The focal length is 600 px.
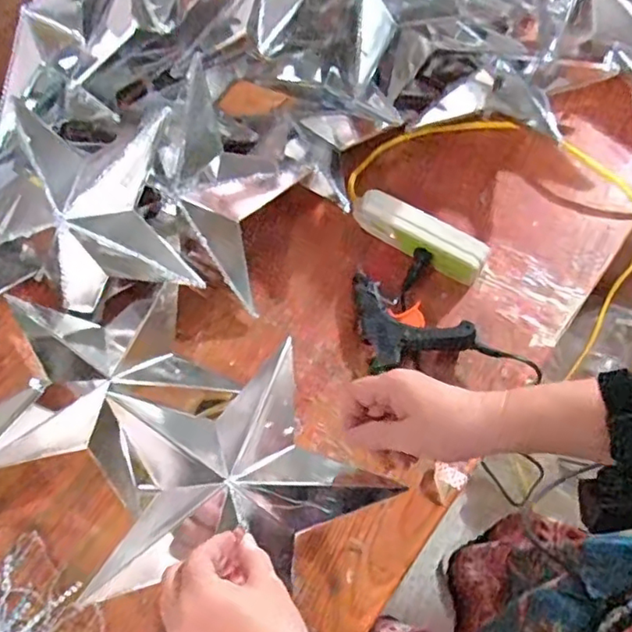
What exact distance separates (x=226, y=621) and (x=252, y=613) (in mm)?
16

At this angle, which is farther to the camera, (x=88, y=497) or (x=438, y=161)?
(x=438, y=161)

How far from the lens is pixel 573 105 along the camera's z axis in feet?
2.431

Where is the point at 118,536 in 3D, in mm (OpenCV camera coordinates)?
(-176, 198, 534)

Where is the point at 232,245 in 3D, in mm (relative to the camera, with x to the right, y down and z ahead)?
(-85, -71, 609)

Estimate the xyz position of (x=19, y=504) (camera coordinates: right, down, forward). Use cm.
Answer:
(-27.6, 17.6, 55.6)

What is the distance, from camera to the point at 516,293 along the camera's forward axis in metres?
0.629

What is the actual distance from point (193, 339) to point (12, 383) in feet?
0.617

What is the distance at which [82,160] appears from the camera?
1.974ft

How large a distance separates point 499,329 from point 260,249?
263mm

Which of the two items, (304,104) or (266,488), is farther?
(304,104)

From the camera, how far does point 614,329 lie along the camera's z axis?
1.199 meters

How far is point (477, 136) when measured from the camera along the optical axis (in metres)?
0.717

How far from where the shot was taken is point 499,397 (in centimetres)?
40.8

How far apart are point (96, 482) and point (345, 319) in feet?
0.952

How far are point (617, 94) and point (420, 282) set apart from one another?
0.357 metres

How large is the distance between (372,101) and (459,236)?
169 millimetres

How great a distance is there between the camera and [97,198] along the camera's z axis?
1.854ft

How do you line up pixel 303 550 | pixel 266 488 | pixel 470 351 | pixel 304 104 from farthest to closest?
pixel 304 104, pixel 470 351, pixel 303 550, pixel 266 488

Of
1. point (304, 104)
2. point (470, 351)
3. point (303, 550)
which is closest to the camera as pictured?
point (303, 550)

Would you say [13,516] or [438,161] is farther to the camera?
[438,161]

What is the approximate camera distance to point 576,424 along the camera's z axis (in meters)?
0.384

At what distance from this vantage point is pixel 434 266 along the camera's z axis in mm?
637
